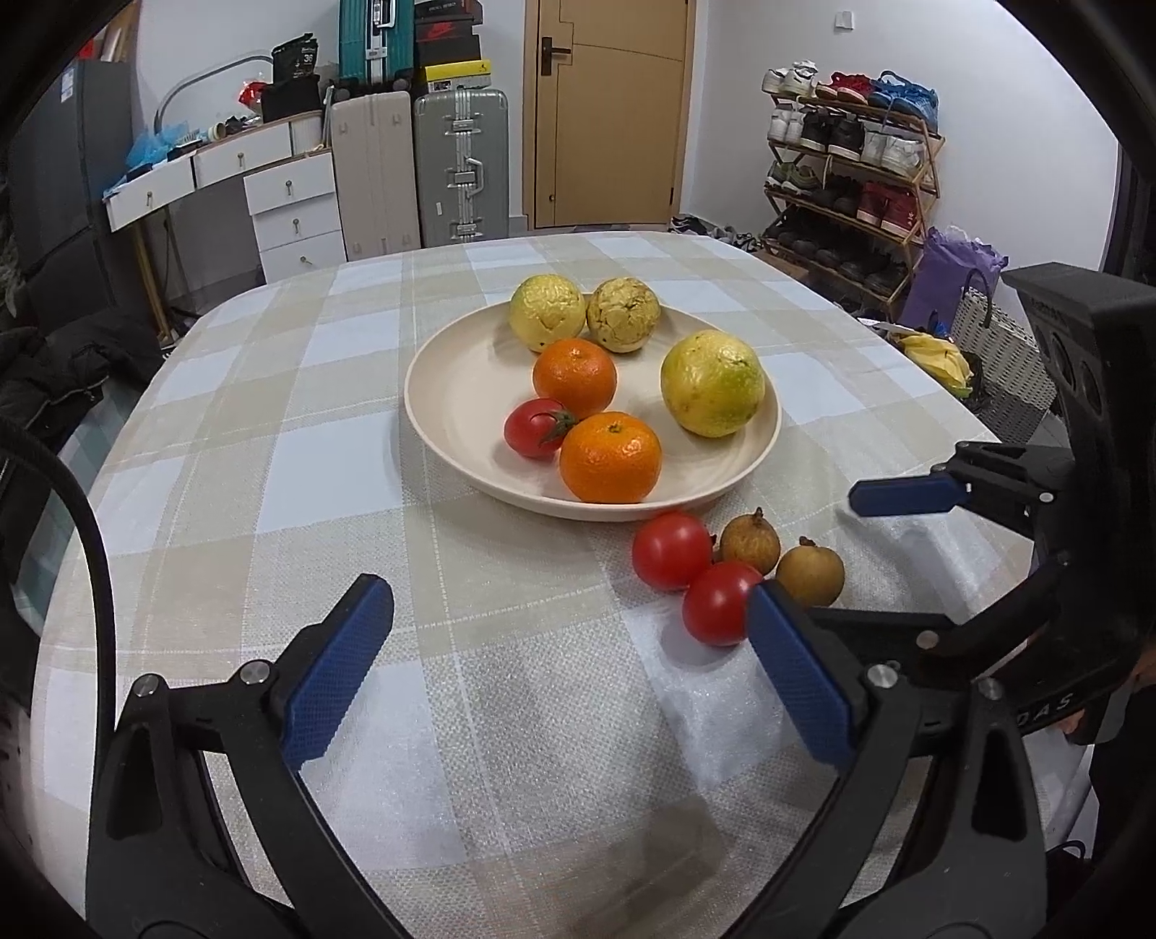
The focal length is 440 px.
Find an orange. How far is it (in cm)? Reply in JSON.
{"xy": [612, 458], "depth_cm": 16.8}
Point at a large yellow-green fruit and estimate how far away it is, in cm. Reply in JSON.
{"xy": [712, 376], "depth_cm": 21.2}
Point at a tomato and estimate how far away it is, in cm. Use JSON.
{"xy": [672, 549], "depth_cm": 14.1}
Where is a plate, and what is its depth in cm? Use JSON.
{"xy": [467, 376], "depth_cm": 28.8}
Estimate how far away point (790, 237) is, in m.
1.63
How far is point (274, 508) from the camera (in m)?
0.21
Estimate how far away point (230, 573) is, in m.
0.17
